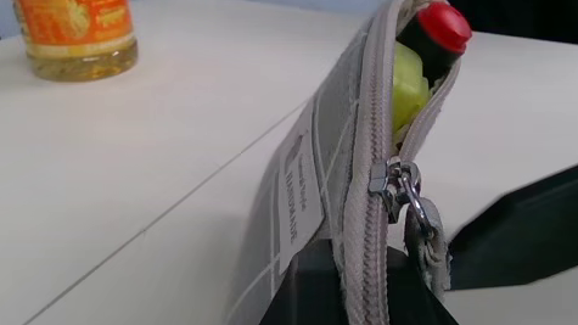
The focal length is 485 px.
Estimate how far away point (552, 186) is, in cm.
13.3
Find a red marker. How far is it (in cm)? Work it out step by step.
Location: (441, 32)
Edge pixels: (419, 55), (461, 13)
Apparent span = √((461 − 419)² + (55 − 13)²) = 59 px
Actual span ≈ 1.6 cm
Distance = focal length × actual span ÷ apparent span = 485 × 1.6 ÷ 59 = 13.2 cm
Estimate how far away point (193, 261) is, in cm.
24.3
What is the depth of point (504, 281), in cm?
13.9
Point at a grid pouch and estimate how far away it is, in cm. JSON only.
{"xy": [319, 144], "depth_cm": 12.1}
